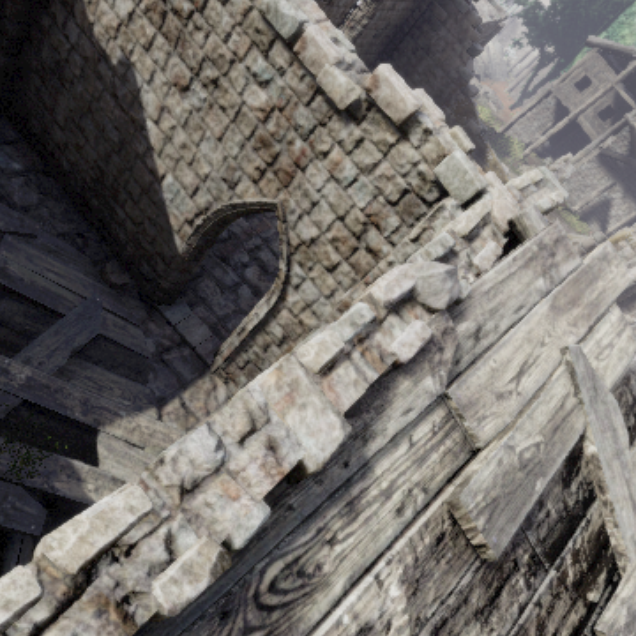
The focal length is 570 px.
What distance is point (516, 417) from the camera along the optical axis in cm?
584

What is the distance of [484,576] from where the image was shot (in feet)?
16.4

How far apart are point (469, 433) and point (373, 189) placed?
4567mm

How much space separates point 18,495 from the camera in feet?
26.8

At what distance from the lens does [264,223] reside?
16585 mm

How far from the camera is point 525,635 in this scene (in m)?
5.05

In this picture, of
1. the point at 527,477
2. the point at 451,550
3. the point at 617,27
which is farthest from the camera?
the point at 617,27

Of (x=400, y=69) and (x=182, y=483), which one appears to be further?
(x=400, y=69)

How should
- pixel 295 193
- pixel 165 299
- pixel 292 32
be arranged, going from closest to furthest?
pixel 292 32, pixel 295 193, pixel 165 299

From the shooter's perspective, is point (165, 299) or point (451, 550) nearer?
point (451, 550)

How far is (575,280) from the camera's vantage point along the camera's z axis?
745 cm

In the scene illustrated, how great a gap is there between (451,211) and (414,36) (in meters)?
22.1

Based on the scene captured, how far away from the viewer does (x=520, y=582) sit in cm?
523

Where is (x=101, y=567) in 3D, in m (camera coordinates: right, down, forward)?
(-1.10, 1.28, 2.71)

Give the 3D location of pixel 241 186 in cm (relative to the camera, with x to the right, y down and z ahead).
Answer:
(-138, -226, 1011)

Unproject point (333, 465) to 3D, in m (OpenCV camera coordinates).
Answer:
(0.11, 1.20, 4.46)

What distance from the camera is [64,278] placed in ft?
36.8

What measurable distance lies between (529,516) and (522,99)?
174 feet

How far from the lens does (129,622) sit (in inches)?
104

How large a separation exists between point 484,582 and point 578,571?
1.38 meters

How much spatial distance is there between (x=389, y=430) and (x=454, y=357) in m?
1.27

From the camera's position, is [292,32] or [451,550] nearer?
[451,550]

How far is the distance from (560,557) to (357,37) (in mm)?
22725
